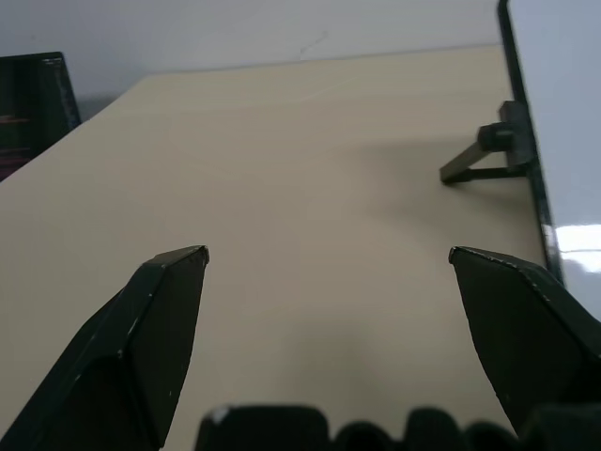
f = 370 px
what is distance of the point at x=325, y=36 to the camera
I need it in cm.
Somewhere near 60.7 cm.
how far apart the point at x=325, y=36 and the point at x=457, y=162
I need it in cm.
The distance is about 45.0 cm.
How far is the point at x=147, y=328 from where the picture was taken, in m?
It's roughly 0.065 m from the lens.
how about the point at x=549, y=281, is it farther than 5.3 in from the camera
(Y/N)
N
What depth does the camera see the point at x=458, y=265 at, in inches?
About 4.0 in from the camera.
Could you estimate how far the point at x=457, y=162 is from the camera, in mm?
Roughly 254 mm from the viewpoint.
